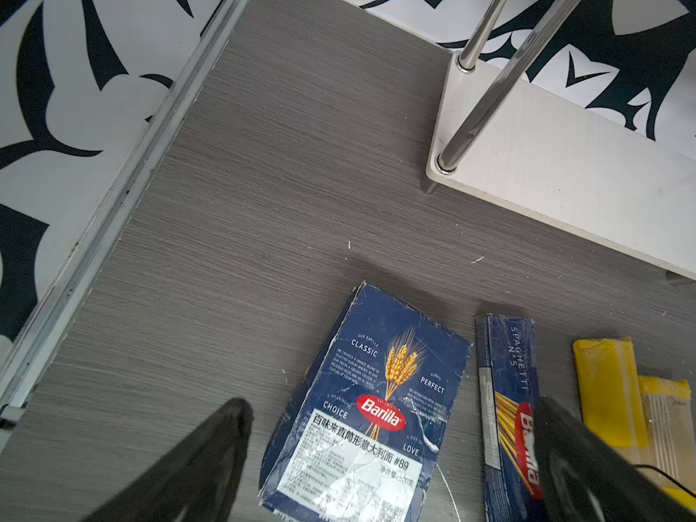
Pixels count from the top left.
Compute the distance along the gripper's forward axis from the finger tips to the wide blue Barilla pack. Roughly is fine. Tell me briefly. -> Roughly 12 cm.
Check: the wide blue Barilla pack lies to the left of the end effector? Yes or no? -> Yes.
